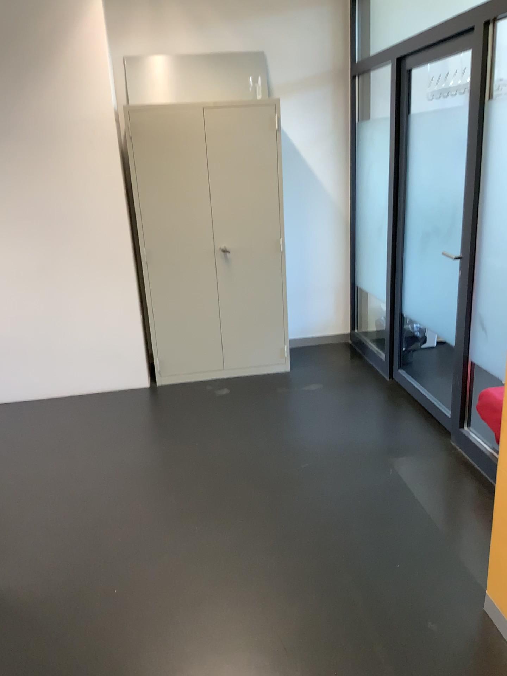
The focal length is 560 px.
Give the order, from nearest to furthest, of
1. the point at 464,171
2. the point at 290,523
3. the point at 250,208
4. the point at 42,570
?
1. the point at 42,570
2. the point at 290,523
3. the point at 464,171
4. the point at 250,208

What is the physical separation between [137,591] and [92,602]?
0.17 metres

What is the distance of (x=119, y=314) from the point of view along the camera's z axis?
3930 mm

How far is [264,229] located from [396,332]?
3.95ft

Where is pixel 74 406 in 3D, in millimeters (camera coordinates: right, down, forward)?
(-1210, 516, 3820)

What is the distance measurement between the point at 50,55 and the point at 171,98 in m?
0.93

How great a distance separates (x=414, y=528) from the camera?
2.41m

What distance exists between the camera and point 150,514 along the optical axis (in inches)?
102

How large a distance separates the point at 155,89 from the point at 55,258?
4.69ft

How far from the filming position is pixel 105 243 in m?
3.78

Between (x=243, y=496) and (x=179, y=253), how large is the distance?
1.81 metres

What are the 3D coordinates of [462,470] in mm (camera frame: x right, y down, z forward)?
(1046, 696, 2811)

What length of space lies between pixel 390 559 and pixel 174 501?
3.40 feet

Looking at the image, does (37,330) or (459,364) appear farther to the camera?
(37,330)

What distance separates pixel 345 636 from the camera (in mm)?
1898

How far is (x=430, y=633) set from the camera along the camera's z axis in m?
1.89

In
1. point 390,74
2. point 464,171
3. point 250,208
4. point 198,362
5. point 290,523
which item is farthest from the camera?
point 198,362

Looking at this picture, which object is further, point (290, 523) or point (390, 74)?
point (390, 74)

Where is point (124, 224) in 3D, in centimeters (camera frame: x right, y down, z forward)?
(-86, -71, 378)

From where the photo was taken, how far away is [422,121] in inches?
161

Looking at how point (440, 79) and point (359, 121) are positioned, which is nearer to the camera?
point (440, 79)

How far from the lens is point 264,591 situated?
2105mm

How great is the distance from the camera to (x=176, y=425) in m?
3.47
